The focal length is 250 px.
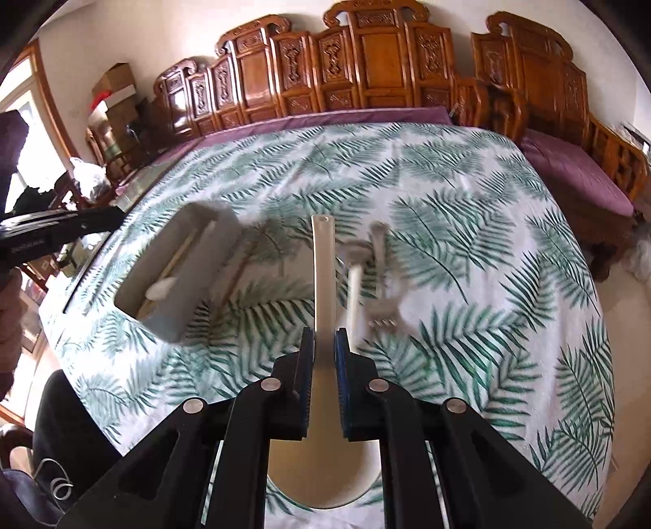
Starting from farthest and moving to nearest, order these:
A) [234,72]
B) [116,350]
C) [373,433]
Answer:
1. [234,72]
2. [116,350]
3. [373,433]

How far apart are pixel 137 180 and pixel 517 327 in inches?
48.98

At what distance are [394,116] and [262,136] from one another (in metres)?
0.590

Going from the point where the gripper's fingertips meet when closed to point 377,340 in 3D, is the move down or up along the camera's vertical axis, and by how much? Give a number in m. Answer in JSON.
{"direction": "down", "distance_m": 0.023}

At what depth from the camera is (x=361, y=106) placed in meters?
1.034

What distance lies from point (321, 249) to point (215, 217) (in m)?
0.294

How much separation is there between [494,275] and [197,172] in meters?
0.707

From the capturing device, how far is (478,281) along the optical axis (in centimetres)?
23.3

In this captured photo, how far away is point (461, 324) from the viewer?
0.209 metres

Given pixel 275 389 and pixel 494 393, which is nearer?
pixel 275 389

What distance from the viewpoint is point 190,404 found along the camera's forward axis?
66mm

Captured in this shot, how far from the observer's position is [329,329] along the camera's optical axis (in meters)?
0.123

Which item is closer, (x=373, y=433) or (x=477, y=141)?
(x=373, y=433)

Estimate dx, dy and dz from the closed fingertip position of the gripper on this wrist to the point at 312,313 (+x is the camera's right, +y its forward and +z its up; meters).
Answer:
(-0.013, 0.121, -0.002)

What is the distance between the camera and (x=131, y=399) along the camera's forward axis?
0.695ft

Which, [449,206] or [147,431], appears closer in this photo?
[147,431]

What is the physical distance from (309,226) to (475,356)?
0.257 m

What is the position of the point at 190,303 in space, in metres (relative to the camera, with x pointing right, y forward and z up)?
(-0.161, 0.270, -0.034)

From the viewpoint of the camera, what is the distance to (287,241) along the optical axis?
326 millimetres

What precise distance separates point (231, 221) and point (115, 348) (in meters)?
0.266

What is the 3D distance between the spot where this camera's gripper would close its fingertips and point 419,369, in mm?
112

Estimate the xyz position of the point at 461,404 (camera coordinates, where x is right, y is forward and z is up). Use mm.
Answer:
(45, 66, -43)

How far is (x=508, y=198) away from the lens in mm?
304

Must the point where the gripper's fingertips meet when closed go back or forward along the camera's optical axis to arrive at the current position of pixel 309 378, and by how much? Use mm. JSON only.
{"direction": "back", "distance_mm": 43}

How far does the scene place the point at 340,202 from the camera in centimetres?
35.8

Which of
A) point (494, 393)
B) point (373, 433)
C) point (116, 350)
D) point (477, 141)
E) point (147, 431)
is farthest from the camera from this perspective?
point (477, 141)

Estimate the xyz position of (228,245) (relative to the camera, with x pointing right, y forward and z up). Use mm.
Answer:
(-131, 327, 40)
